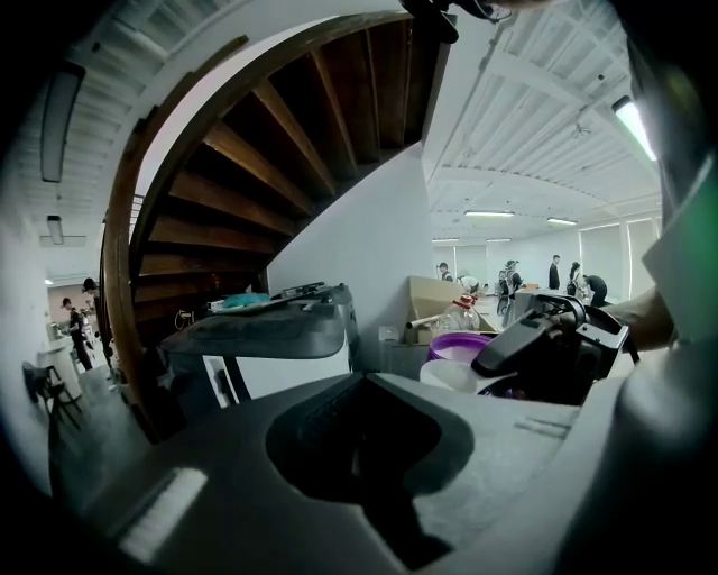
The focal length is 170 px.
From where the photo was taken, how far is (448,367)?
123mm

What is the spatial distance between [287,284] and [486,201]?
12.559ft

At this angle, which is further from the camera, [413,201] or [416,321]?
[413,201]

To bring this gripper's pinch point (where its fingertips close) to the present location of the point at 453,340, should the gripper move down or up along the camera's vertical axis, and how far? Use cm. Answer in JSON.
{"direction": "down", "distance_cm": 8.1}

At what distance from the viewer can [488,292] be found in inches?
159.21

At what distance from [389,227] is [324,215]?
2.083ft

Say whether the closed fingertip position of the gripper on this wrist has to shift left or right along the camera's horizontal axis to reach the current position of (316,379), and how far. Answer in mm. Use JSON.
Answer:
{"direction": "left", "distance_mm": 122}

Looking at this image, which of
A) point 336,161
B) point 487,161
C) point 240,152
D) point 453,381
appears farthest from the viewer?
point 487,161

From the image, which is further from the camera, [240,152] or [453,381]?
[240,152]

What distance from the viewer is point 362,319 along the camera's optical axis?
1659 mm

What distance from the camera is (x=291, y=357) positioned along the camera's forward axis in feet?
1.25

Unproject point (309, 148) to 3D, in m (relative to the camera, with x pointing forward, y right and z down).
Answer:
(0.850, -0.316, -0.874)

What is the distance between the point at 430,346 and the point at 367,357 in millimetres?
1470

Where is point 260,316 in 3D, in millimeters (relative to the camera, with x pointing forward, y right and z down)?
(468, -300, 80)

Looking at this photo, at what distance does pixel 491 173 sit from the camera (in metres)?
1.82

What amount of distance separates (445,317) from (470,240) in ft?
13.12

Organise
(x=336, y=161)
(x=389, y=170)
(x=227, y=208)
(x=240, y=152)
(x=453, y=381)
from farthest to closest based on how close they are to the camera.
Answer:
(x=389, y=170) > (x=336, y=161) > (x=227, y=208) > (x=240, y=152) > (x=453, y=381)

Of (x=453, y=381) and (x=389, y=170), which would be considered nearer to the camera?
(x=453, y=381)

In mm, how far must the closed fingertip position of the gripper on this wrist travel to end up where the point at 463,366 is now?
82

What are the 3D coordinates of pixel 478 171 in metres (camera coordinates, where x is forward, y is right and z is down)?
(1.844, 1.696, -1.700)

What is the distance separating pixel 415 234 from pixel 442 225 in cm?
267.8

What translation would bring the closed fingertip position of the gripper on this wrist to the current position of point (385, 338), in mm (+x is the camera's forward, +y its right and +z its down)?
(1129, 182, 315)

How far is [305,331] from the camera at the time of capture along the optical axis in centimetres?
43.2

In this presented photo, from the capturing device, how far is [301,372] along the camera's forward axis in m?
0.39

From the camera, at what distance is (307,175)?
3.434 feet

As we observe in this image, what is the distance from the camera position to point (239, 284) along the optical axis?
61.62 inches

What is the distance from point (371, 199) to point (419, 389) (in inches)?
66.15
